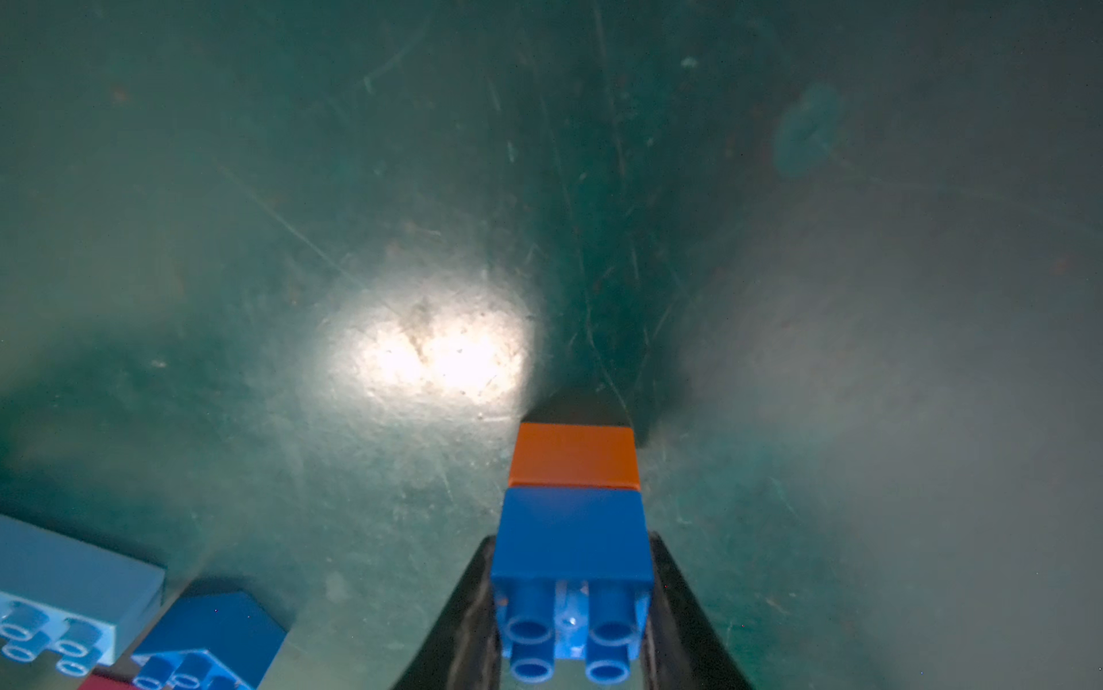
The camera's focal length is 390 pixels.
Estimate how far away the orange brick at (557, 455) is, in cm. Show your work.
True size ≈ 3.1 cm
Edges: (514, 454), (636, 457)
Apparent size = √((636 - 514)² + (457 - 454)²) = 122 px
Distance from the camera = focal length × true size / apparent size = 390 × 3.1 / 122 = 9.9 cm
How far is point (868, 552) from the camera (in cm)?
12.8
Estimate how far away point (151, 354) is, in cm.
10.7
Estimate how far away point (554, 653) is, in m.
0.08
